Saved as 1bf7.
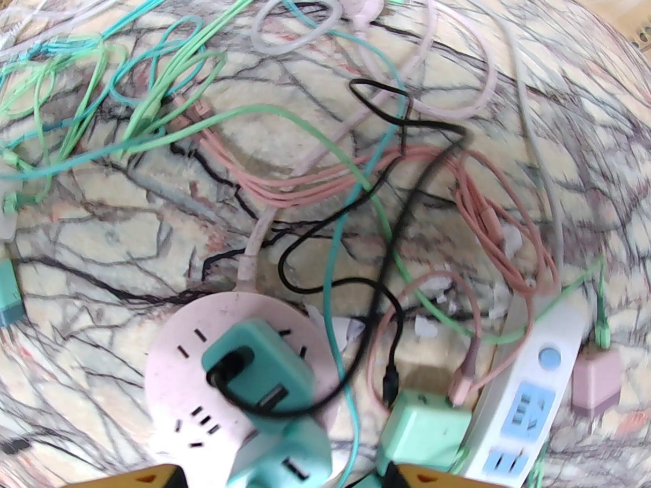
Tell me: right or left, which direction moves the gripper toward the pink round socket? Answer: left
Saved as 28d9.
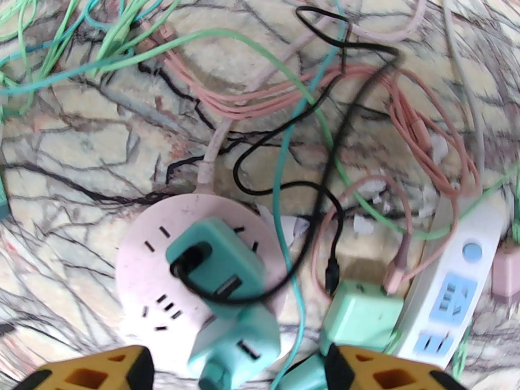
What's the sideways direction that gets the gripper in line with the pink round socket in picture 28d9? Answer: left
